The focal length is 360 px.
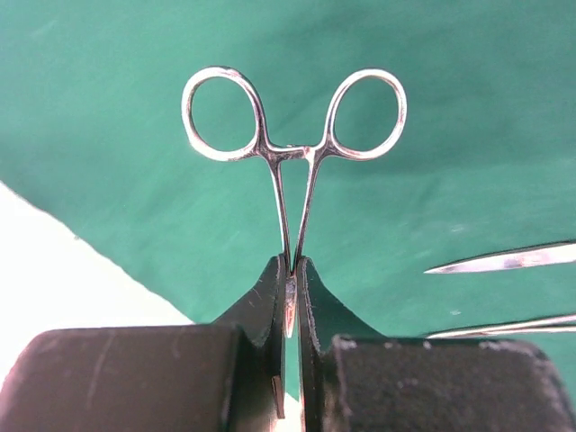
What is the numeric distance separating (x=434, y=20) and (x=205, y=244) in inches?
7.26

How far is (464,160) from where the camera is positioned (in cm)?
14.8

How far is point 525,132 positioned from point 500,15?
4.4 cm

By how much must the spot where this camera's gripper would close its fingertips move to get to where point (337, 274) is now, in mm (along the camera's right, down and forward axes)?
(28, 15, 72)

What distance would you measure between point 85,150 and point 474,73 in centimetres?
21.7

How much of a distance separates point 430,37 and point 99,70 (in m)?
0.156

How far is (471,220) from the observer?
0.167 metres

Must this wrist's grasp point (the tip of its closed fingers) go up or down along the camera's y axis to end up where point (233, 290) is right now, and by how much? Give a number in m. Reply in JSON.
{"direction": "down", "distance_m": 0.034}

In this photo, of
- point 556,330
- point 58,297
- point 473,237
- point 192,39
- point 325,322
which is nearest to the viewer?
point 325,322

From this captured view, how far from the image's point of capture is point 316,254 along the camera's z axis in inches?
8.47

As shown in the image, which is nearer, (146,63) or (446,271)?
(146,63)

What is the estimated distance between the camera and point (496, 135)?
0.138m

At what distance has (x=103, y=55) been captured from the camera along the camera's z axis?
170 mm

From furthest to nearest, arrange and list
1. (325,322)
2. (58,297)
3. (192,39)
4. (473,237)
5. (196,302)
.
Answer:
(58,297), (196,302), (473,237), (192,39), (325,322)

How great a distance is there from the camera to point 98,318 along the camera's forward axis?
40.6 cm

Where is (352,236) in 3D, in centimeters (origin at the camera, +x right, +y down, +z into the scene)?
(3.2, 0.8, 19.7)

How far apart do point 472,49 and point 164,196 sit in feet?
0.597

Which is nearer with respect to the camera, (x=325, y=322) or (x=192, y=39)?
(x=325, y=322)

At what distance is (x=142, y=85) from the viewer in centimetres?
17.4

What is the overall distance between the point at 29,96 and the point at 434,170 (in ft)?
0.742

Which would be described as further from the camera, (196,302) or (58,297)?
(58,297)

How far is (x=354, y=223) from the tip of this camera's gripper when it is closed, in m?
0.055

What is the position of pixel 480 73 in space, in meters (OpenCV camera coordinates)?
(0.066, -0.053, 0.125)

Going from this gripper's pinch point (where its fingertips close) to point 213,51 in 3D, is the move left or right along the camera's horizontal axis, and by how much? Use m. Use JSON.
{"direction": "left", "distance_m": 0.034}

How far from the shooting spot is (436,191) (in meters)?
0.162

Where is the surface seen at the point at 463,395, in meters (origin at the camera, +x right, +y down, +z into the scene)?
(0.014, 0.015, 0.030)

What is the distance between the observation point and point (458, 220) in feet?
0.555
